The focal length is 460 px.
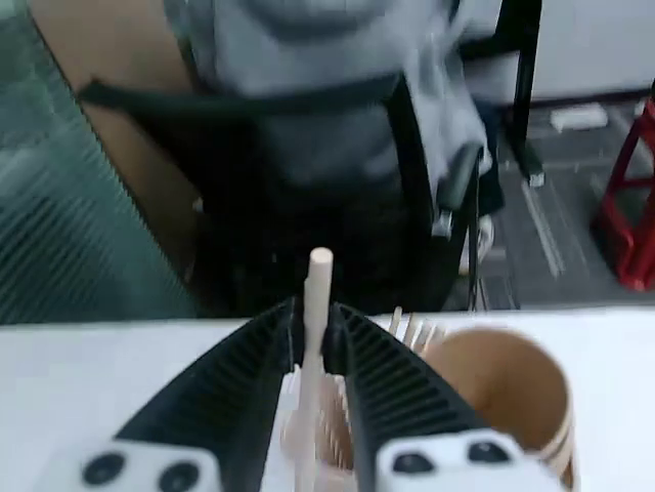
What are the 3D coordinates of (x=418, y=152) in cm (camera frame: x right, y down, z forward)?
(10.9, -12.9, 63.1)

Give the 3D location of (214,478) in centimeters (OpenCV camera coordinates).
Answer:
(-1.9, 3.5, 7.1)

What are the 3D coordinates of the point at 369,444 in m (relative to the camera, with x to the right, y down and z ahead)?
(0.006, 0.035, 0.082)

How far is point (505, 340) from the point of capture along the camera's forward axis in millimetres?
246

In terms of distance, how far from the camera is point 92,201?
1.017m

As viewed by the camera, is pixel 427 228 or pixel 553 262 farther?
pixel 553 262

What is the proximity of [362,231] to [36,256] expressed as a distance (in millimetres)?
610

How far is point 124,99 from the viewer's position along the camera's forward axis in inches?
24.47

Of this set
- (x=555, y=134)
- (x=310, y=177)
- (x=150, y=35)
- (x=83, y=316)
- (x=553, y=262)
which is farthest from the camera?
(x=555, y=134)

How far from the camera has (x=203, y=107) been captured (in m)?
0.597

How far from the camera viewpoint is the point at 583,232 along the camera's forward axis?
1.542 metres

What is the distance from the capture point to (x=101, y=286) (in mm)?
1025

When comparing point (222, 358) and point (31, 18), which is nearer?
point (222, 358)

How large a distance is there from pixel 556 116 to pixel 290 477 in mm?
2124

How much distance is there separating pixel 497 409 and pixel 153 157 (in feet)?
3.545

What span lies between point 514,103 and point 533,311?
90.7 cm

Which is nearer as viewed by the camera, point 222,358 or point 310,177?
point 222,358

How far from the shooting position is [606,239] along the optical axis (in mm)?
1485

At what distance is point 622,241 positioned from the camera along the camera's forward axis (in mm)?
1375

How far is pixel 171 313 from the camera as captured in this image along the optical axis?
124.1 cm

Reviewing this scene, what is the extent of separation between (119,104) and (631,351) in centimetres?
66.4

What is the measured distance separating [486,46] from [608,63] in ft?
2.194

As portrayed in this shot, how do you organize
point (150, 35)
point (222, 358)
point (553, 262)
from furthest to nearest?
1. point (553, 262)
2. point (150, 35)
3. point (222, 358)
